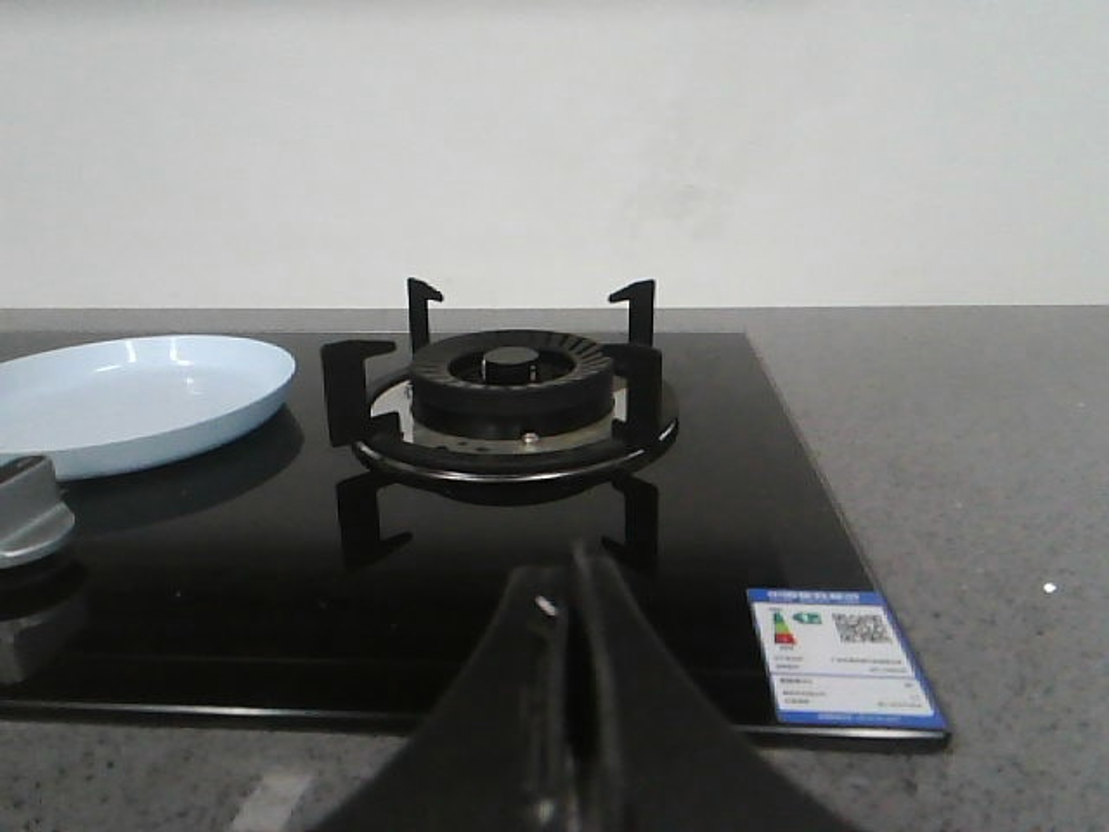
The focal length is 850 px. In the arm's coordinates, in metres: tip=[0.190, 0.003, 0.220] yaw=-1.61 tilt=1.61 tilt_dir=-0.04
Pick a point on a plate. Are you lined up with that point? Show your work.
Plate: pixel (125, 406)
Spot straight below the gripper: below the picture
Gap right in the picture ≈ -0.252 m
Gap up in the picture ≈ 0.363 m
Picture right, in the arm's axes = (cos(yaw), sin(yaw)) = (cos(-1.61), sin(-1.61)) = (-0.039, -0.999)
Picture up, in the arm's axes = (-sin(yaw), cos(yaw)) = (0.999, -0.039)
Move = gap right * picture right + gap up * picture up = -0.252 * (-0.039, -0.999) + 0.363 * (0.999, -0.039) = (0.372, 0.238) m
Goal = tip + move = (0.190, 0.003) + (0.372, 0.238) = (0.562, 0.241) m
Distance to move = sqrt(0.372^2 + 0.238^2) = 0.442 m
Lined up (within 0.02 m)? 0.442 >= 0.02, so no
